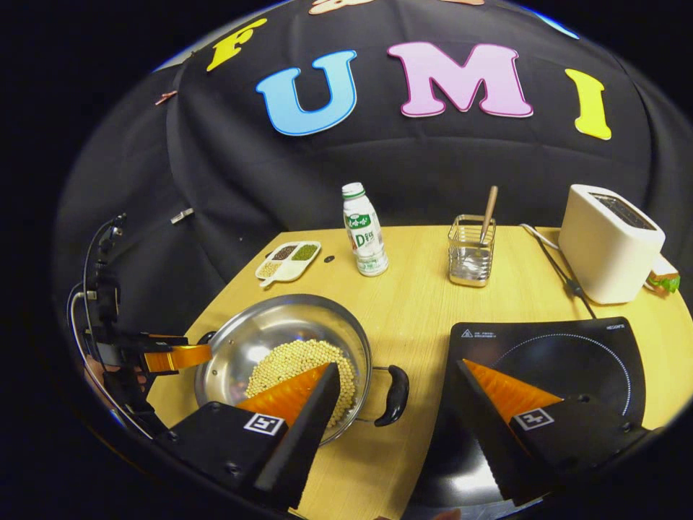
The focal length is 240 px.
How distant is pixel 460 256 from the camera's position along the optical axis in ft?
1.181

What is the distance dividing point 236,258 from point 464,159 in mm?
927

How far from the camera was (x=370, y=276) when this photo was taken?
0.493m

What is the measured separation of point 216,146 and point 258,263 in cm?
50.5

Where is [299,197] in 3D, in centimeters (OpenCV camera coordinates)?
(-17.0, -24.2, 77.0)

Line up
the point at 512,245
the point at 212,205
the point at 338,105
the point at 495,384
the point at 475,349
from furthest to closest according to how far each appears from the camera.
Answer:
the point at 212,205 > the point at 338,105 > the point at 512,245 > the point at 475,349 > the point at 495,384

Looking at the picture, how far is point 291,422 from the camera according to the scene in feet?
0.257

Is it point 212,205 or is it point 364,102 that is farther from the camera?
point 212,205

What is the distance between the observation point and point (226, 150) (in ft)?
2.115

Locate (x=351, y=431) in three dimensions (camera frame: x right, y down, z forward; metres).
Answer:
(-0.010, 0.249, 0.223)

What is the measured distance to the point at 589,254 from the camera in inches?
8.90

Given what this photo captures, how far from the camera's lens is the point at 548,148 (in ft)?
1.322

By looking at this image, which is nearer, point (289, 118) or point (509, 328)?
point (509, 328)

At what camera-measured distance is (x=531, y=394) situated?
0.066 metres

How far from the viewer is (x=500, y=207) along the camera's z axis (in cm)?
58.9

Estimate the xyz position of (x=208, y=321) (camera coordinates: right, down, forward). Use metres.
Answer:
(-0.365, 0.170, 0.501)

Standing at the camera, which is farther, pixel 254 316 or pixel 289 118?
pixel 289 118

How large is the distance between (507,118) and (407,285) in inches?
23.61

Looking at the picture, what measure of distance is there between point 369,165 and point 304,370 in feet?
2.081

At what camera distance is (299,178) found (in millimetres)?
730

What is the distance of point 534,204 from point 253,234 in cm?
100.4

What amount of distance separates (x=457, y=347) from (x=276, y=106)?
83.5 cm

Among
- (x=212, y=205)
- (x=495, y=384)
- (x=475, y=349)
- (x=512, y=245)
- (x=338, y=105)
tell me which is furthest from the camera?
(x=212, y=205)
